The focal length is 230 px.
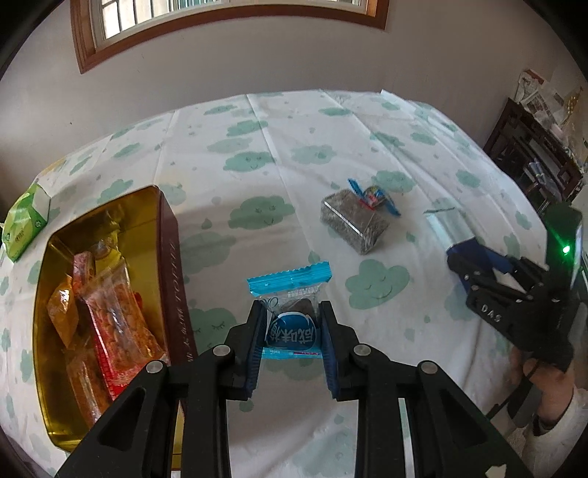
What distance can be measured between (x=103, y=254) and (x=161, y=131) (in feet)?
0.960

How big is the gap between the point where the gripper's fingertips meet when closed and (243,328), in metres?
0.046

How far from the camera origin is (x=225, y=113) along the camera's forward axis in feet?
1.193

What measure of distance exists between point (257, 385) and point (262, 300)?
0.279ft

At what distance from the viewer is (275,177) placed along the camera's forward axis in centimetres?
26.2

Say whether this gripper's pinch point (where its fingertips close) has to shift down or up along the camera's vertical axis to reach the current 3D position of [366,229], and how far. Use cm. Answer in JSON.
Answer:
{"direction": "up", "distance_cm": 5.3}

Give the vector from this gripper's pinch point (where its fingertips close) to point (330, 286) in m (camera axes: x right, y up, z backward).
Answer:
(0.033, 0.004, -0.062)

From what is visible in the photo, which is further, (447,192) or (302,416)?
(447,192)

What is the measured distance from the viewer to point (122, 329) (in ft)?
0.421

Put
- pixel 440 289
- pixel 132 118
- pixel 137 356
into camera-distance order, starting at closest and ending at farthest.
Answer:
pixel 137 356, pixel 440 289, pixel 132 118

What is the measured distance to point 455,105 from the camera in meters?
1.069

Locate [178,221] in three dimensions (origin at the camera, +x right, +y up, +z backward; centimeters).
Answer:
(-12.4, 3.1, -22.3)

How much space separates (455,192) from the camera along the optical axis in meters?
0.274

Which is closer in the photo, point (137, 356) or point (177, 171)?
point (137, 356)

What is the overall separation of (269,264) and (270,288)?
9.1 cm

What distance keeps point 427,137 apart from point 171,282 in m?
0.493

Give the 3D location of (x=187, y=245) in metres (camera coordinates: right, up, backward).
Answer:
(-0.104, 0.005, -0.208)

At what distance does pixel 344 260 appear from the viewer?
0.206 meters

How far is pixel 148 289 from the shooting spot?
18.2 centimetres

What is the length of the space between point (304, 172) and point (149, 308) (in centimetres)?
22.8

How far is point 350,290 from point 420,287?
0.243 feet

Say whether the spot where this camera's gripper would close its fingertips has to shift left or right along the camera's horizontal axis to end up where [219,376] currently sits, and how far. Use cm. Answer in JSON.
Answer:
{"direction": "left", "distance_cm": 2.4}

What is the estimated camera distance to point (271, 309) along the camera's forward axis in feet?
0.356

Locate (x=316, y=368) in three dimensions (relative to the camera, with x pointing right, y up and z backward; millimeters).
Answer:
(19, -90, -155)

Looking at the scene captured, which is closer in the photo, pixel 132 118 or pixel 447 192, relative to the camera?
pixel 447 192

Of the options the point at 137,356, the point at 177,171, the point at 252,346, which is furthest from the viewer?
the point at 177,171

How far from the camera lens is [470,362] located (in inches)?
5.86
